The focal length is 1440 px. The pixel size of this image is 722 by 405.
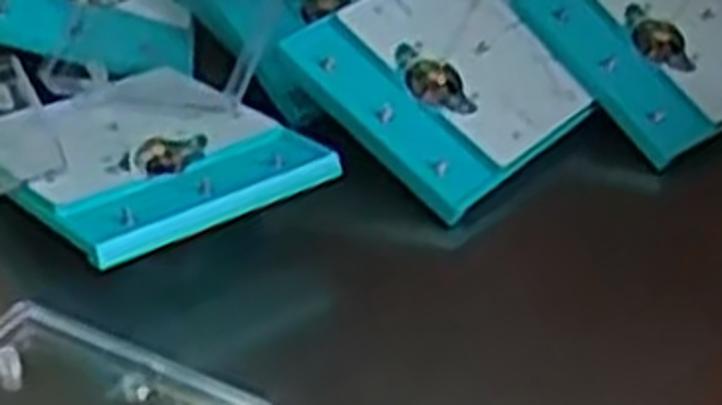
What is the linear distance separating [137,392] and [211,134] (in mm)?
110

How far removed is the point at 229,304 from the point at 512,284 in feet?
0.339

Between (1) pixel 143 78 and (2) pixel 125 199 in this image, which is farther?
(1) pixel 143 78

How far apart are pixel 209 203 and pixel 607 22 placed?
0.677 feet

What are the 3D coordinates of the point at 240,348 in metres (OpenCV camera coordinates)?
(-0.041, 0.049, 0.487)

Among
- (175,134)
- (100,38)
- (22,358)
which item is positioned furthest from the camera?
(100,38)

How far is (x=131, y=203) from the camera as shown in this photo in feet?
1.581

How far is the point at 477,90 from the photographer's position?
570mm

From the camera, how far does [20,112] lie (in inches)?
21.22

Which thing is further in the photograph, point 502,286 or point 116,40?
point 116,40

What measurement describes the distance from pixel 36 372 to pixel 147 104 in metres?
0.124

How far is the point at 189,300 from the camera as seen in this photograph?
50.5 cm

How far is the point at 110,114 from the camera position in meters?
0.540

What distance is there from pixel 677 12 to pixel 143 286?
0.261 meters

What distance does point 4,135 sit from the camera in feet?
1.725

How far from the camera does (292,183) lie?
503 millimetres

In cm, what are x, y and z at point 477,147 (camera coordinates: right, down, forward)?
(4.5, -2.1, 55.2)

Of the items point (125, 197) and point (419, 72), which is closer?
point (125, 197)

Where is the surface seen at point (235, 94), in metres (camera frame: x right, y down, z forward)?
(-0.047, -0.041, 0.544)

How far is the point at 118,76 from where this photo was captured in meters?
0.568

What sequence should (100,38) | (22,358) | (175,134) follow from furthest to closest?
(100,38)
(175,134)
(22,358)

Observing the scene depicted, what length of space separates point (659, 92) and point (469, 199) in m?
0.103

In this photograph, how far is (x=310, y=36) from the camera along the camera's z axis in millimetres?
563
